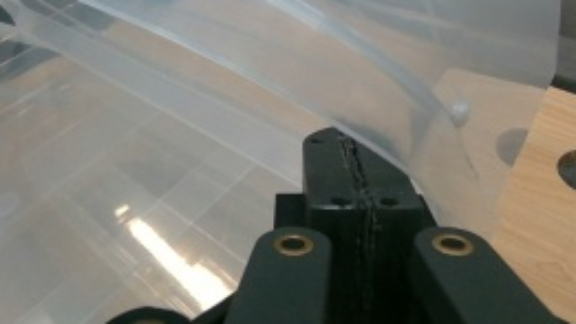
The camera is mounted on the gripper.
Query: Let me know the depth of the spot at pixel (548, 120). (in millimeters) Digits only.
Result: 407
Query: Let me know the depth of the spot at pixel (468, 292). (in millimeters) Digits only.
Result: 64
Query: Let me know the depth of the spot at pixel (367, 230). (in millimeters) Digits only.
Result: 85
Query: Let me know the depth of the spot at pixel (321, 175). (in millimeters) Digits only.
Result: 98
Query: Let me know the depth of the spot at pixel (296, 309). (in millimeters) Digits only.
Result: 62
